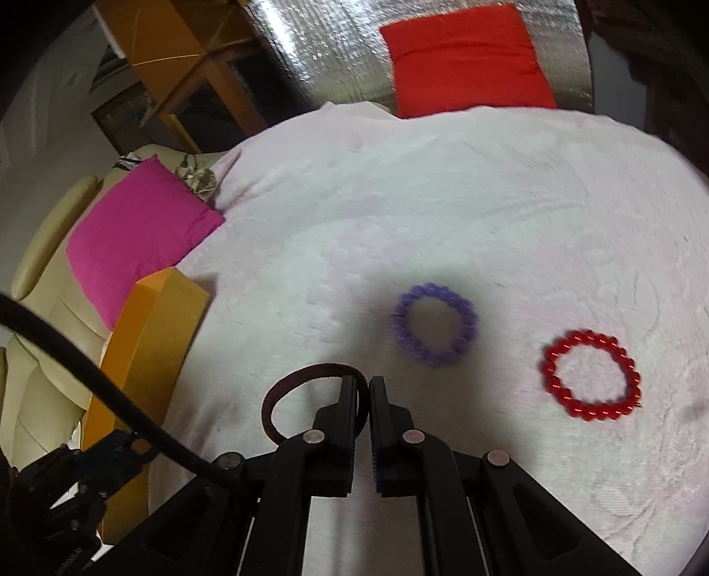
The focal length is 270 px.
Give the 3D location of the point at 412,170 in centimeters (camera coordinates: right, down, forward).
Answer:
(6.5, -17.4, 29.7)

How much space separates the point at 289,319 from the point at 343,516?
6.44 inches

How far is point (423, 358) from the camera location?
0.527ft

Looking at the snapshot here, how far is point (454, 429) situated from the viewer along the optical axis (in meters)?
0.131

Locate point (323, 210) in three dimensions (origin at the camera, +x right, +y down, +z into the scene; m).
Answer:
(-0.043, -0.125, 0.316)

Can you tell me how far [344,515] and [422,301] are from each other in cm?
14.7

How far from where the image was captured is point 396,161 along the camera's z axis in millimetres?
330

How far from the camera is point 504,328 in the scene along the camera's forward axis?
0.150 meters

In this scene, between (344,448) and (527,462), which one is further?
(527,462)

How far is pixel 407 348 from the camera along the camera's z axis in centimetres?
17.0

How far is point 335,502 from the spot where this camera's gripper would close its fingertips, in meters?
0.076

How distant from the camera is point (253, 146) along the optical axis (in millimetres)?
524

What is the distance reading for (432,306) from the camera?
17.9 centimetres

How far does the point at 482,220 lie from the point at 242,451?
0.267 meters

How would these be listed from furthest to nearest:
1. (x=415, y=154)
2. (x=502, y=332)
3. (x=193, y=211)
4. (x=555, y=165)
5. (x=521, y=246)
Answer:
(x=193, y=211) > (x=415, y=154) > (x=555, y=165) > (x=521, y=246) > (x=502, y=332)

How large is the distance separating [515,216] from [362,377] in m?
0.183

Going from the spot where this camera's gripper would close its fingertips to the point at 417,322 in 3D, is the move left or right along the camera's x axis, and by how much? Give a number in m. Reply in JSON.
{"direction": "right", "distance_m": 0.037}

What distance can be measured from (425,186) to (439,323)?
0.170 metres

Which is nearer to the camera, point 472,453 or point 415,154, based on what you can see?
point 472,453

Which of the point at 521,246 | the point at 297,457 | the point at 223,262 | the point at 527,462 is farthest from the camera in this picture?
the point at 223,262

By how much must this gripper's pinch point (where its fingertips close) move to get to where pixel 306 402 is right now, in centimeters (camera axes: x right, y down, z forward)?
(-3.7, 2.5, 4.9)

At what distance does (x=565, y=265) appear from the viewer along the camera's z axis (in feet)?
0.496

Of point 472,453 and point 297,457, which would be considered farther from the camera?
point 472,453

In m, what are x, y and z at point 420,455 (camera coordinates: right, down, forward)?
(0.018, 0.042, 0.072)

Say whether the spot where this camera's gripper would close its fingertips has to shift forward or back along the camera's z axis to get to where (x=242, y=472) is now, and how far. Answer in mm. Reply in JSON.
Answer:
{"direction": "back", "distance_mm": 64}

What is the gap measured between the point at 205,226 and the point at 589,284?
0.622m

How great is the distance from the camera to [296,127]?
492 millimetres
